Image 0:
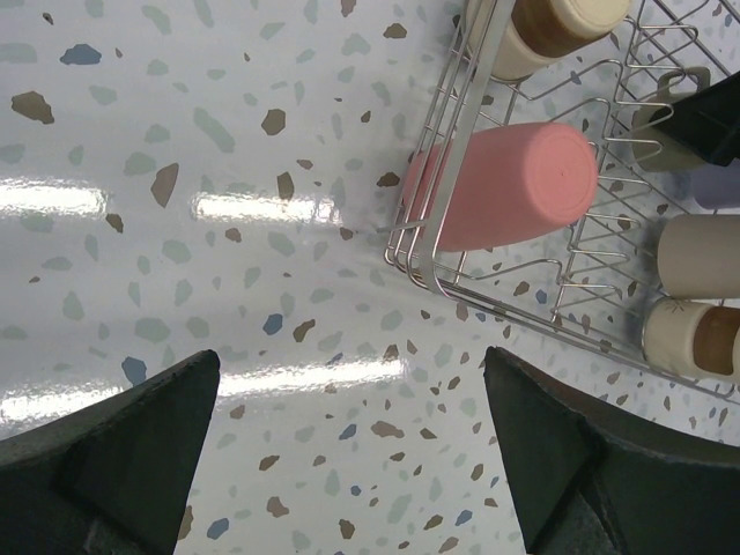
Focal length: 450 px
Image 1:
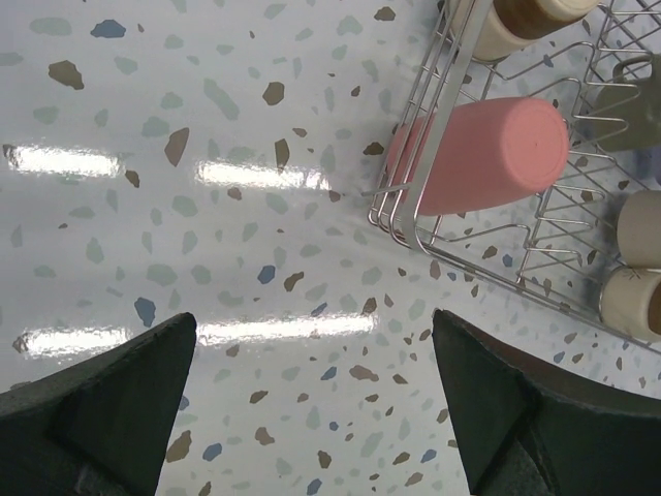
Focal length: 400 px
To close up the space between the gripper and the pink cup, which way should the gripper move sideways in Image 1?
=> right
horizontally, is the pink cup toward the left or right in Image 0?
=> right
